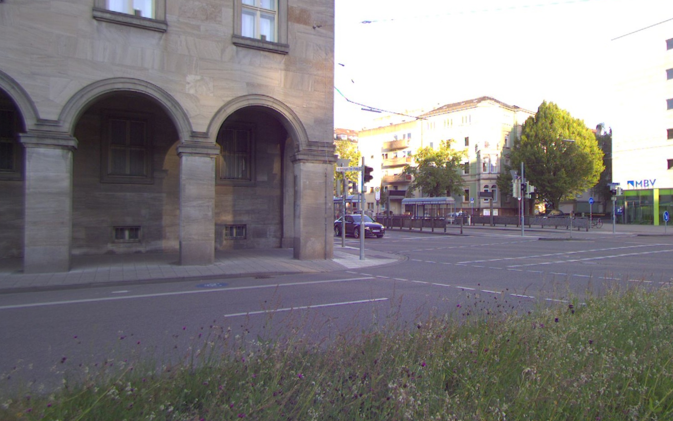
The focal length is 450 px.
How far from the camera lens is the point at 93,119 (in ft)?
51.0

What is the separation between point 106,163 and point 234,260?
5.93 meters

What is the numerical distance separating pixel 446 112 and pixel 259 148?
176 ft

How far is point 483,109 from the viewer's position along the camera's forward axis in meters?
62.2

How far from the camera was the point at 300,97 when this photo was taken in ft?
49.0

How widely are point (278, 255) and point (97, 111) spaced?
24.9ft

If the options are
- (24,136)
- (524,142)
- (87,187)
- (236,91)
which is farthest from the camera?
(524,142)

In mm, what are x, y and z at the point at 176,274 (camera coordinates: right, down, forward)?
(-3997, 1526, 11725)

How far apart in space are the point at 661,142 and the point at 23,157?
58385 millimetres

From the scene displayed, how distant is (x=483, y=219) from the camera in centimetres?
4405

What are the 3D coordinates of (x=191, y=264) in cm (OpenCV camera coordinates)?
(-404, 146, 1301)

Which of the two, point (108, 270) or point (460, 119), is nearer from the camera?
point (108, 270)

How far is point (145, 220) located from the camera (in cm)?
1627

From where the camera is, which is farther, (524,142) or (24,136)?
(524,142)

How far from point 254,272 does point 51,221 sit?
520cm

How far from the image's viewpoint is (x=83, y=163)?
50.7 feet

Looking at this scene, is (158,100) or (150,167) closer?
(158,100)

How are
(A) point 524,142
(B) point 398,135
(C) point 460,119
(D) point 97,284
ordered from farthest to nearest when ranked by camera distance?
(B) point 398,135
(C) point 460,119
(A) point 524,142
(D) point 97,284

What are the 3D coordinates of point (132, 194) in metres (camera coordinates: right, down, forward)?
(-6.94, -0.55, 16.04)

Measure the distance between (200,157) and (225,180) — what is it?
3.69 metres

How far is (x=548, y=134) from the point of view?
53398mm

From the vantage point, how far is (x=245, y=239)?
1766 centimetres

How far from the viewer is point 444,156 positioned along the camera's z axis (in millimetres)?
62948
